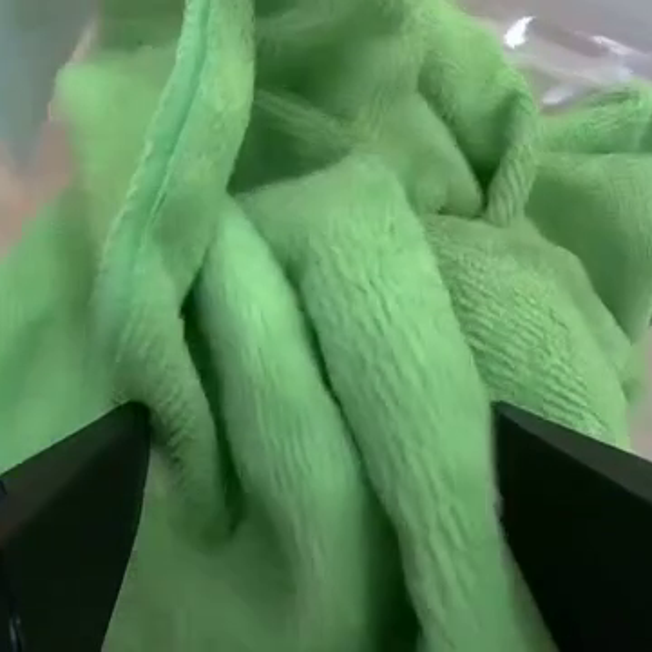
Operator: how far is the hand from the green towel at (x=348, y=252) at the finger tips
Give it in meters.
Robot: That's about 0.03 meters.
